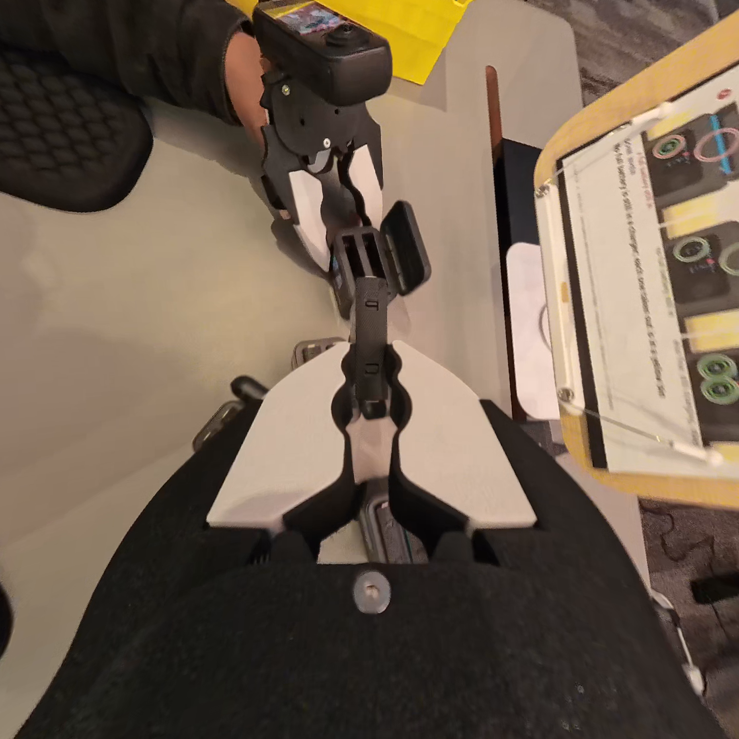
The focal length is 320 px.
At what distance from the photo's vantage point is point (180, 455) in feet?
0.896

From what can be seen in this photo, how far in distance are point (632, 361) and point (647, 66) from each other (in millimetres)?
2674

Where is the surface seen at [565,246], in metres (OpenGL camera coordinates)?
(0.176, 0.110, -0.287)

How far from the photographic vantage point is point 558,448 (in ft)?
1.186

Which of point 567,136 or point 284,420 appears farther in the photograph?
point 567,136

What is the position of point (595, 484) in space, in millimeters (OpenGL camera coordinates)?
(273, -140, -387)

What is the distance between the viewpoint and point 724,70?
22.5cm

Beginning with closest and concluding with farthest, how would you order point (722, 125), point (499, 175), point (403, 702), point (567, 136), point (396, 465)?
point (403, 702), point (396, 465), point (722, 125), point (567, 136), point (499, 175)

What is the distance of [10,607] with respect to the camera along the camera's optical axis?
22.8cm

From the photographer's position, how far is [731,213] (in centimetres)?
21.5

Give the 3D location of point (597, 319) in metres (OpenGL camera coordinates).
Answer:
(0.188, 0.040, -0.264)

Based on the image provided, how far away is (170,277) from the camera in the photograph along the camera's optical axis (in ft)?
0.967

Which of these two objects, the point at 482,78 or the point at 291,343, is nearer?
the point at 291,343

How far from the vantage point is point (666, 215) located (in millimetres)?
240

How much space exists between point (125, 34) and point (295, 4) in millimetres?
134

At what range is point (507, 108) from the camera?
455mm

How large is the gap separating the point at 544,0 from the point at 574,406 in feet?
8.165

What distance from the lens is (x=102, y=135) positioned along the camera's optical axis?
0.280 meters

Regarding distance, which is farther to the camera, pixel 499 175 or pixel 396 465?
pixel 499 175

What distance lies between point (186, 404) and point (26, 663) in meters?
0.198

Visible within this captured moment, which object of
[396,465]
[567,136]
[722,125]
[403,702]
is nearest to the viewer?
[403,702]

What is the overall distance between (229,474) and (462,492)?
5.2 cm

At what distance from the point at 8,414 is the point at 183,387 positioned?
0.119 meters
